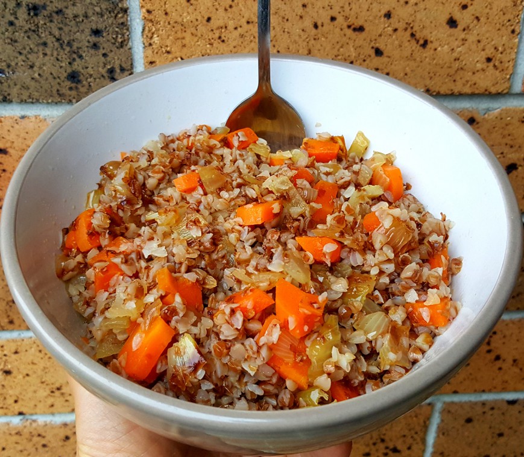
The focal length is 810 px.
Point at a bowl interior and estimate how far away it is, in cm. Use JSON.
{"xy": [321, 107], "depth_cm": 28.8}
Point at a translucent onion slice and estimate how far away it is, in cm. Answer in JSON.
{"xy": [322, 346], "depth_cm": 23.3}
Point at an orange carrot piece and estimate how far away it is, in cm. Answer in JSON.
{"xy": [145, 348], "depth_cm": 23.1}
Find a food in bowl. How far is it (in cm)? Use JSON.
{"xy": [258, 270], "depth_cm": 24.9}
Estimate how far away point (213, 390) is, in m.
0.23
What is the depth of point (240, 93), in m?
0.29
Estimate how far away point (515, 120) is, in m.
0.33
